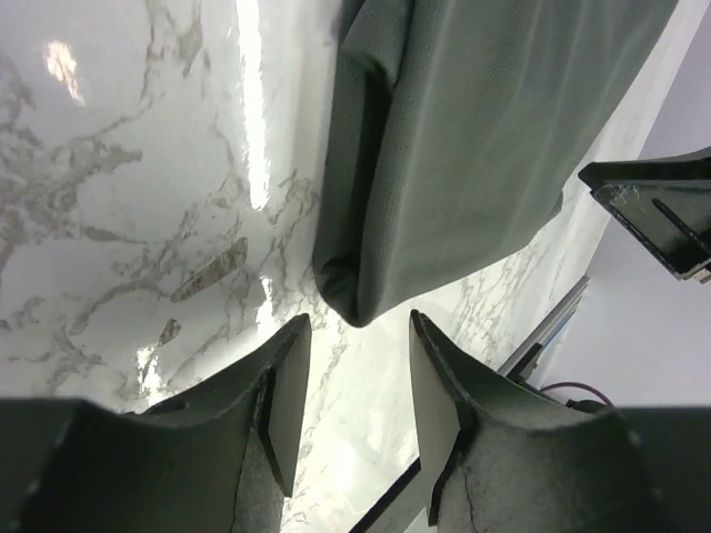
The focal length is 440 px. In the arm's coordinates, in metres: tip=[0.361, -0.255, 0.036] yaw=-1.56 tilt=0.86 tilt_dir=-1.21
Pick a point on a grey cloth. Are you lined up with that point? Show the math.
Grey cloth: pixel (472, 102)
Where the gripper would land if lowered straight down: (326, 304)
Offset right in the image ≈ 0.078 m
Offset up in the image ≈ 0.056 m
Image right, in the arm's axes = (cos(yaw), sin(yaw)) = (cos(-1.56), sin(-1.56)) = (0.011, -1.000)
Image up, in the arm's axes = (-sin(yaw), cos(yaw)) = (1.000, 0.011)
Move = offset right × image right + offset up × image up = 0.078 × (0.011, -1.000) + 0.056 × (1.000, 0.011) = (0.057, -0.077) m
Goal = tip + move = (0.361, -0.255) + (0.057, -0.077) = (0.418, -0.332) m
Length of the move = √(0.057² + (-0.077)²) = 0.096 m
Lined up (within 0.02 m)? 0.096 ≥ 0.02, so no
